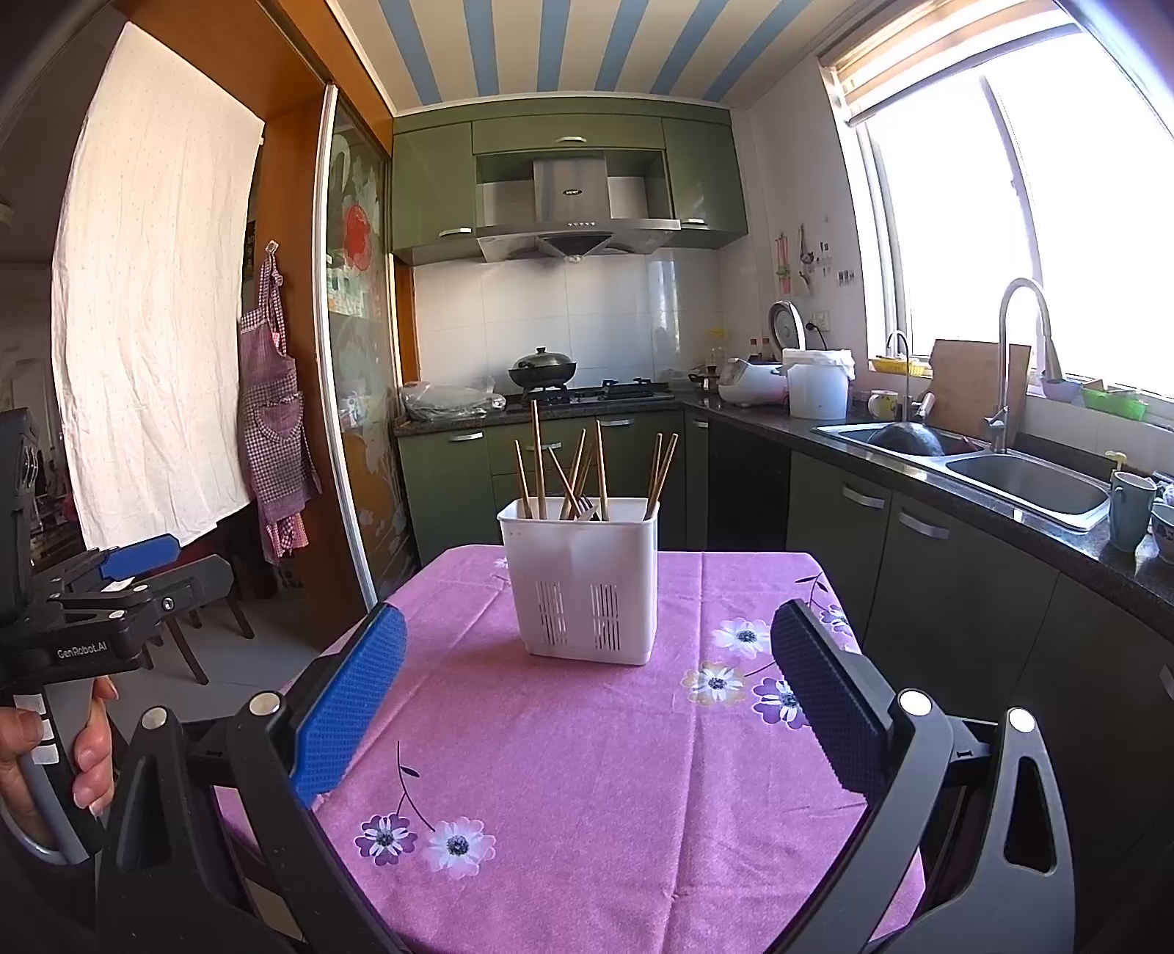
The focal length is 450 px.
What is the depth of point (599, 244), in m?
1.971
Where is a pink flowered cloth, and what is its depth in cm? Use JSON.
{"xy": [515, 800], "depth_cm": 27.0}
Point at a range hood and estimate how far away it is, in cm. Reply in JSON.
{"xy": [572, 223], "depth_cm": 176.3}
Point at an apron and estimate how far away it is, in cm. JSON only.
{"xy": [279, 465], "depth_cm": 120.4}
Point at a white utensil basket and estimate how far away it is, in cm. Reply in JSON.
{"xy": [580, 577], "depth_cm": 40.0}
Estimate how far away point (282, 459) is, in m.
1.211
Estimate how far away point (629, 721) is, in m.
0.347
